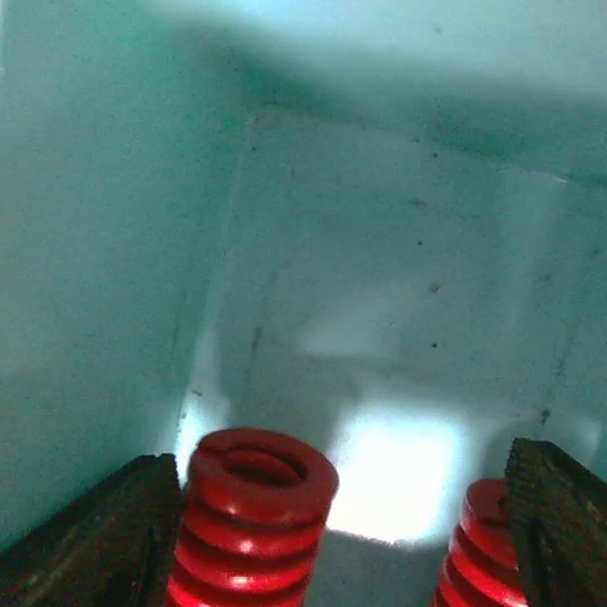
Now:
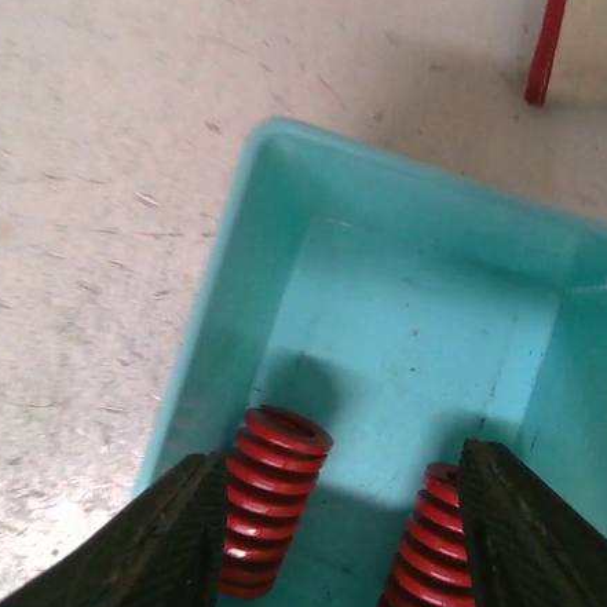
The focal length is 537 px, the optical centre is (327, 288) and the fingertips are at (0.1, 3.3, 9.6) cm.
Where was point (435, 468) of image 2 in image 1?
[478, 498]
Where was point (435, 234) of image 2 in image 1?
[456, 120]
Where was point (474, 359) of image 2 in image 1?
[530, 323]
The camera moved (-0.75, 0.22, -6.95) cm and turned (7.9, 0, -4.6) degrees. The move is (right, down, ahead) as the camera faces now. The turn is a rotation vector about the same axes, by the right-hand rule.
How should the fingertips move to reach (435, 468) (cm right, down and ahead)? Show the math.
Same point in image 1: (478, 498)
Lens distortion: small
Without the rotation = (478, 498) rotated by (-7.9, 0, 4.6) degrees = (467, 601)
Parallax in y = 601 − 468 = 133 px
Pixels from centre = 601 − 288 = 313 px
Depth = (focal length × move down − pixels from centre × move ahead) / parallax = (537 × 0.22 − 313 × (-6.95)) / 133 = (118.14 − (-2175.35)) / 133 = 2293.49 / 133 = 17.2 cm
Right of the camera = (x − centre x) × depth / focal length = (435 − 327) × 17.2 / 537 = 3.5 cm
Down from the camera = (y − centre y) × depth / focal length = (468 − 288) × 17.2 / 537 = 5.8 cm
From the fingertips = (right, down, depth) − fingertips = (3.5, 5.8, 17.2) − (0.1, 3.3, 9.6) = (3.4, 2.5, 7.6) cm
If I closed now, would that point be between the fingertips? no
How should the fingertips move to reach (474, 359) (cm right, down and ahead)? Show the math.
Same point in image 1: (530, 323)
Lens distortion: small
Without the rotation = (530, 323) rotated by (-7.9, 0, 4.6) degrees = (528, 415)
Parallax in y = 415 − 359 = 56 px
Pixels from centre = 415 − 288 = 127 px
Depth = (focal length × move down − pixels from centre × move ahead) / parallax = (537 × 0.22 − 127 × (-6.95)) / 56 = (118.14 − (-882.65)) / 56 = 1000.79 / 56 = 17.9 cm
Right of the camera = (x − centre x) × depth / focal length = (474 − 327) × 17.9 / 537 = 4.9 cm
Down from the camera = (y − centre y) × depth / focal length = (359 − 288) × 17.9 / 537 = 2.4 cm
From the fingertips = (right, down, depth) − fingertips = (4.9, 2.4, 17.9) − (0.1, 3.3, 9.6) = (4.8, -0.9, 8.3) cm
If I closed now, would that point be between the fingertips? no
